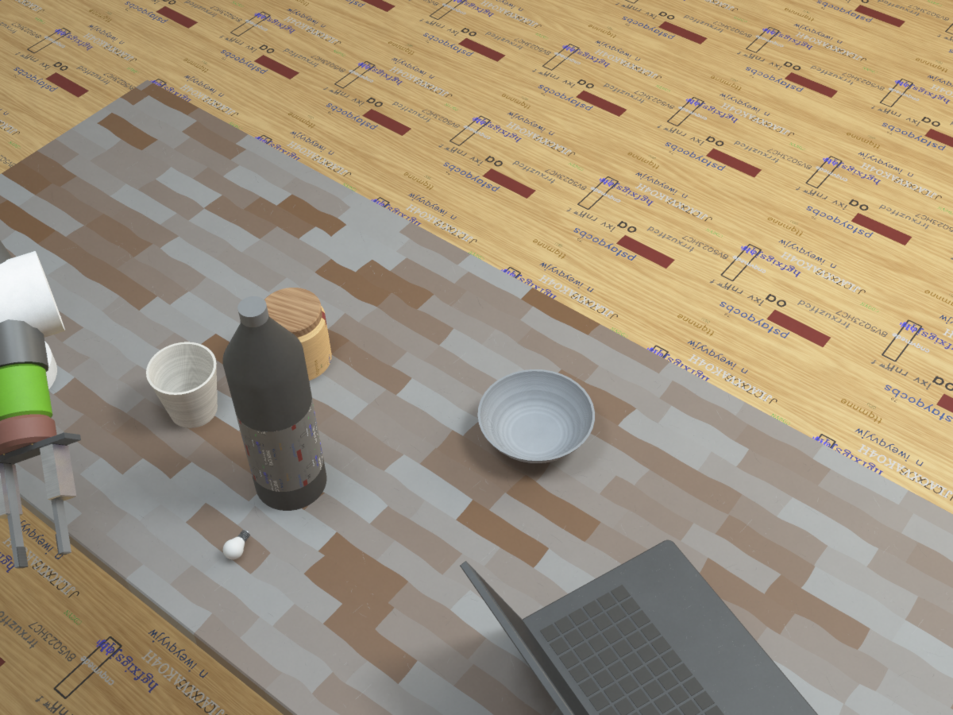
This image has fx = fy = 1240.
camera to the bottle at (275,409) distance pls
4.4 feet or so.
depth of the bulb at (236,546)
The bulb at (236,546) sits about 4.7 feet away.
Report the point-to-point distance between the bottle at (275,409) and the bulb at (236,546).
Around 0.6 feet.
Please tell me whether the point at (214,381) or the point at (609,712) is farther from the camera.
It would be the point at (214,381).
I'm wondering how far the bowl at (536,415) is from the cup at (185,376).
Roughly 1.5 feet in a straight line.
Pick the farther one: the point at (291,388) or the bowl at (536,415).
The more distant is the bowl at (536,415).
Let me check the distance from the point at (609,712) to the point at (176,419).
They're about 2.1 feet apart.
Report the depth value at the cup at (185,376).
Somewhere near 5.3 feet.
